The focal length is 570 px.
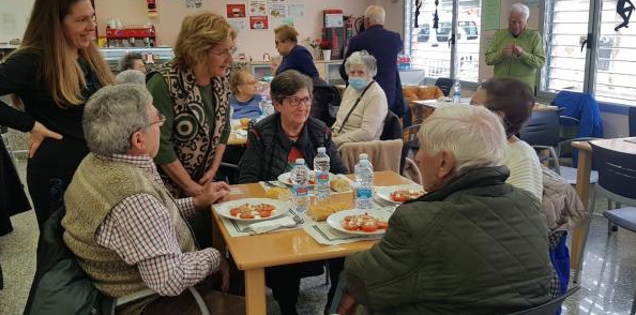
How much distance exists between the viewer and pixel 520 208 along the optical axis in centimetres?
136

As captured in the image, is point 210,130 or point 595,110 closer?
point 210,130

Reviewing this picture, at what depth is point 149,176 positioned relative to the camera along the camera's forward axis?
1.78 meters

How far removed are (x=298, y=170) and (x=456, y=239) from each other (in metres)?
1.08

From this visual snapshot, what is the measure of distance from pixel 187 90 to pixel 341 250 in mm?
1047

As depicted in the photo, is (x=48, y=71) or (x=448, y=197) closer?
(x=448, y=197)

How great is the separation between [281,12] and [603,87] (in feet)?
15.8

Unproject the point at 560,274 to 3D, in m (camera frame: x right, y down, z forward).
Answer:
(0.89, 0.43, 2.11)

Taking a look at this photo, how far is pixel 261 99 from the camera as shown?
4.80 metres

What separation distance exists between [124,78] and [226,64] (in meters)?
1.37

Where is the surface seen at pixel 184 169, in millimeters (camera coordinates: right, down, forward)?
(-572, 53, 2442)

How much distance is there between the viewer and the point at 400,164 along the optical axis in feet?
10.4

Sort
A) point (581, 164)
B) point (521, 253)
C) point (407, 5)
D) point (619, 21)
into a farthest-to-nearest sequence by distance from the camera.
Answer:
point (407, 5) > point (619, 21) > point (581, 164) > point (521, 253)

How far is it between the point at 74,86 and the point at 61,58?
11 centimetres

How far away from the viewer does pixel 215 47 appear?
2353 millimetres

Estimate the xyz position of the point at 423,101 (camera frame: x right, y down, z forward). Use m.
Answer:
(1.11, -0.59, 6.04)

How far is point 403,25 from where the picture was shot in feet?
27.5

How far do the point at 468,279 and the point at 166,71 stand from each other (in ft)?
5.23

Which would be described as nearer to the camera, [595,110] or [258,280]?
[258,280]

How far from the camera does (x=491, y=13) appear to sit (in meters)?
6.33

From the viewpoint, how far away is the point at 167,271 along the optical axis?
1637 millimetres

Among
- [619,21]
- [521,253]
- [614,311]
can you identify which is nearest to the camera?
[521,253]

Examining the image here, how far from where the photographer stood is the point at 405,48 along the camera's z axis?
8494mm
